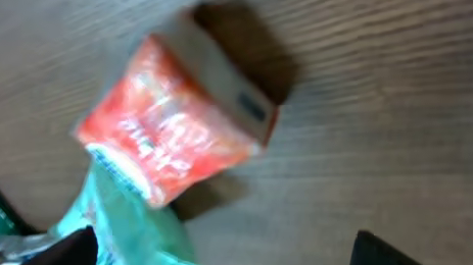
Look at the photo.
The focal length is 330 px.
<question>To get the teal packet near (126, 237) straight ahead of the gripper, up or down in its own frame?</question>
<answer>down</answer>
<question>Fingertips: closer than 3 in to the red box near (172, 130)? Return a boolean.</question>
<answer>true</answer>
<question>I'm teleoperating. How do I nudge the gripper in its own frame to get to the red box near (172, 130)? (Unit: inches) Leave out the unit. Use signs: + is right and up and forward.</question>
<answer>[-0.7, 0.9, 1.1]</answer>
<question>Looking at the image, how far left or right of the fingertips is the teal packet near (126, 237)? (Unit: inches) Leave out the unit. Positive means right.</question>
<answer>-1.8</answer>
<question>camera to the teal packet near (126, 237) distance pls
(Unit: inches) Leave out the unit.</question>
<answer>6.1</answer>
